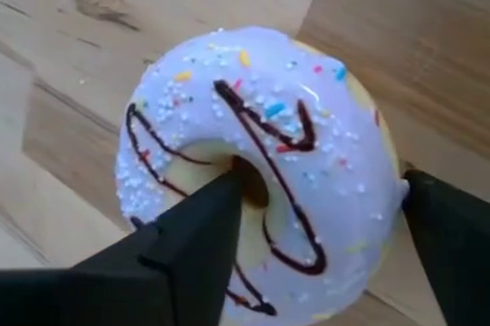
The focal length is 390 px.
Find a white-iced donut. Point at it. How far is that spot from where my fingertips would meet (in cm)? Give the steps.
Where the fingertips would meet: pixel (327, 186), depth ≈ 10.9 cm
White-iced donut: pixel (263, 172), depth ≈ 8.8 cm
Forward = object depth - fingertip depth = 8.8 - 10.9 = -2.1 cm
Right of the fingertips ≈ -1.7 cm
Down from the fingertips ≈ -0.7 cm
Straight-line distance = √(forward² + right² + down²) = √((-2.1)² + (-1.7)² + (-0.7)²) = 2.8 cm
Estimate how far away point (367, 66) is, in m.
0.10
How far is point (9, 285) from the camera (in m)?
0.03
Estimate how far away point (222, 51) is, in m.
0.09
